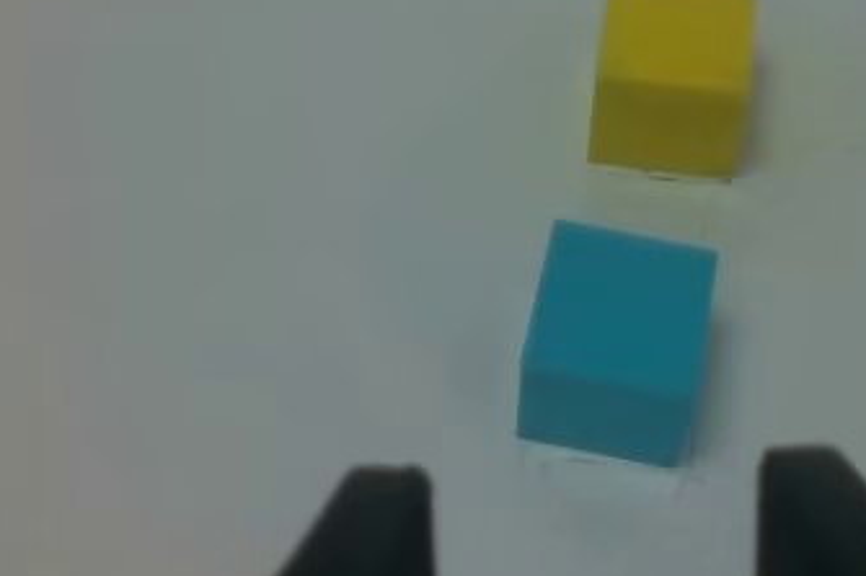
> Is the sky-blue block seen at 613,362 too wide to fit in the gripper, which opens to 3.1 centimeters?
yes
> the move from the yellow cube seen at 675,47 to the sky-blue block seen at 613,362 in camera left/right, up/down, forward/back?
left: 1.9 centimeters / down: 7.6 centimeters / back: 5.5 centimeters
